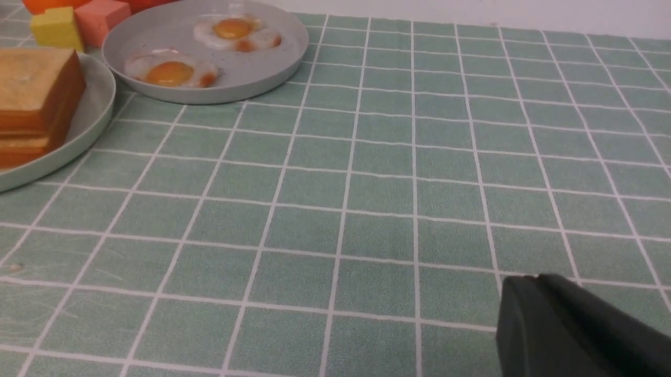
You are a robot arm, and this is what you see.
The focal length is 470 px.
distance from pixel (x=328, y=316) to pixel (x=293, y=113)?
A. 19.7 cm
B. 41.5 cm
A
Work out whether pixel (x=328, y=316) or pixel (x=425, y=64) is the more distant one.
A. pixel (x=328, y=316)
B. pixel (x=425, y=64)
B
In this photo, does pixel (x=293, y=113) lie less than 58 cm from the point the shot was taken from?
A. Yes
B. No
A
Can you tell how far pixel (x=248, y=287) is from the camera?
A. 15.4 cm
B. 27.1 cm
B
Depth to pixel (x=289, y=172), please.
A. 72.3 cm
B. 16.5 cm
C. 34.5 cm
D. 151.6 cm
C
